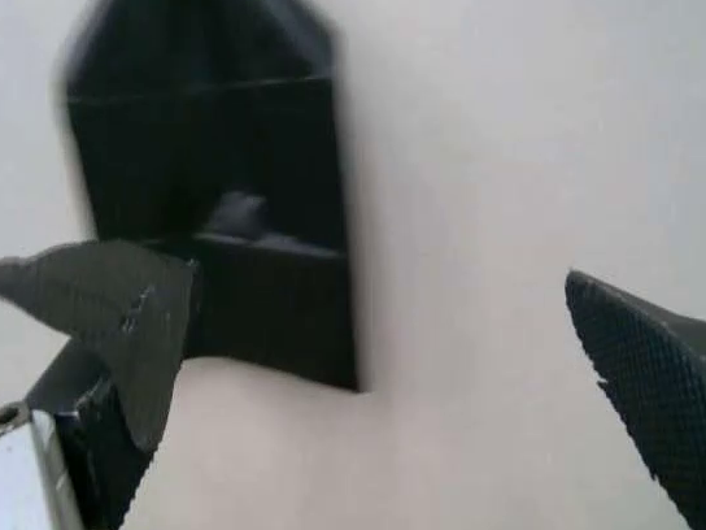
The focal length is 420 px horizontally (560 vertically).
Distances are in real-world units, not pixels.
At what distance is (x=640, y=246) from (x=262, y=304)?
1.214ft

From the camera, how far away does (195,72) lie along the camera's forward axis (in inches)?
14.92

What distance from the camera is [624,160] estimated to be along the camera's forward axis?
38.0 centimetres

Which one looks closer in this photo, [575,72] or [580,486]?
[575,72]

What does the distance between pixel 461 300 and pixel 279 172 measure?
21.4cm

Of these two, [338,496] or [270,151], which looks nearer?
[270,151]

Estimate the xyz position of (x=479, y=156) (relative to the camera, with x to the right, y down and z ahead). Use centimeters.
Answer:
(11.8, -7.6, 40.1)

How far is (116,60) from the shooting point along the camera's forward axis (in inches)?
15.09

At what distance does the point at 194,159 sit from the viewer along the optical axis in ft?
1.350

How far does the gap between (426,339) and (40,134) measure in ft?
1.582

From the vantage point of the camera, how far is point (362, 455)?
0.541 meters

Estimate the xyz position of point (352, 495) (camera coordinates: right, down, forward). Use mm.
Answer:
(-1, 233, 566)

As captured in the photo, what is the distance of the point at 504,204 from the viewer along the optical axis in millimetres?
411

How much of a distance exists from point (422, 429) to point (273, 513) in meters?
0.255

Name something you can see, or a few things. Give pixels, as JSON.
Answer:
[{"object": "thin black plastic shred", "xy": [75, 281]}]

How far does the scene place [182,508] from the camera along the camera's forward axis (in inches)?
25.27

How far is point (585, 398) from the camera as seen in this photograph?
0.459 meters
